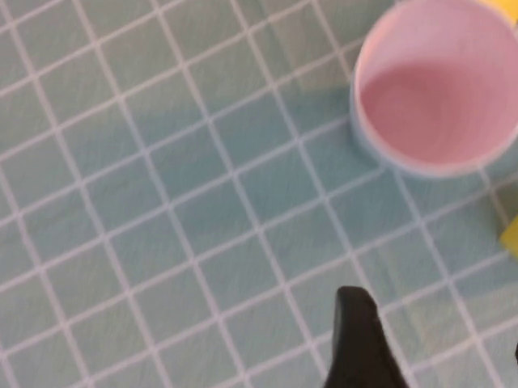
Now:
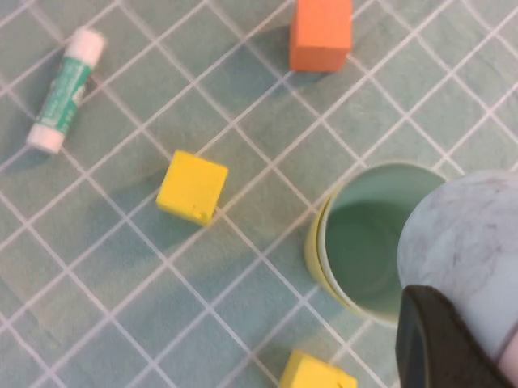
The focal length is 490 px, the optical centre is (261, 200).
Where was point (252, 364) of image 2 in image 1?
[487, 201]
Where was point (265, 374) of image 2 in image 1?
[497, 214]
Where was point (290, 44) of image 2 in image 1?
out of view
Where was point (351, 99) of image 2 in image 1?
out of view
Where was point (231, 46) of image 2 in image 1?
out of view
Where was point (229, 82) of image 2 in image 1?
out of view
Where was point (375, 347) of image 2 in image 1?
out of view
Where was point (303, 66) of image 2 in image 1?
out of view
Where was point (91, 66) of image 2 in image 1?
out of view
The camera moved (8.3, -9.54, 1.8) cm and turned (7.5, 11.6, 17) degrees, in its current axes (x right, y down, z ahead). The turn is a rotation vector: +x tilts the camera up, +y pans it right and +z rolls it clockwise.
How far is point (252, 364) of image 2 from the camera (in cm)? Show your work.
Match in image 1: (487, 201)
Lens distortion: small
Without the rotation = (487, 201) rotated by (-7.5, -11.6, -17) degrees = (377, 215)
Parallax in y = 215 - 364 = -149 px
Pixels from centre = 215 - 200 = 15 px
Depth = (focal length * move down - pixels from centre * move ahead) / parallax = (490 * (-9.54) - 15 * 1.8) / (-149) = (-4674.6 - 27) / (-149) = -4701.6 / (-149) = 31.6 cm
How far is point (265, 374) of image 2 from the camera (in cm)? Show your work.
Match in image 1: (497, 214)
Lens distortion: small
Without the rotation = (497, 214) rotated by (-7.5, -11.6, -17) degrees = (389, 223)
Parallax in y = 223 - 374 = -151 px
Pixels from centre = 223 - 200 = 23 px
Depth = (focal length * move down - pixels from centre * move ahead) / parallax = (490 * (-9.54) - 23 * 1.8) / (-151) = (-4674.6 - 41.4) / (-151) = -4716 / (-151) = 31.2 cm
